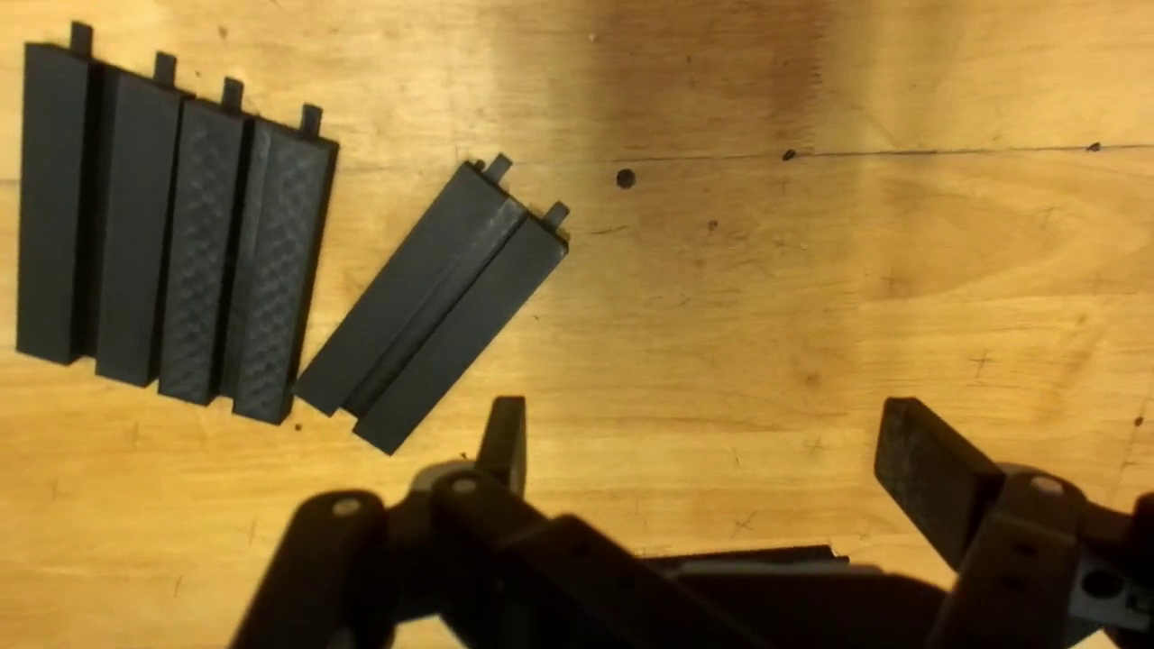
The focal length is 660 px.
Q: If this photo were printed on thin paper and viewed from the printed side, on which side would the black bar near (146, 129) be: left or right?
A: left
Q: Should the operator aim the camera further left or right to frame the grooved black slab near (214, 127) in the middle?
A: left
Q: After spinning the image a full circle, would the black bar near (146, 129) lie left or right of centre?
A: left
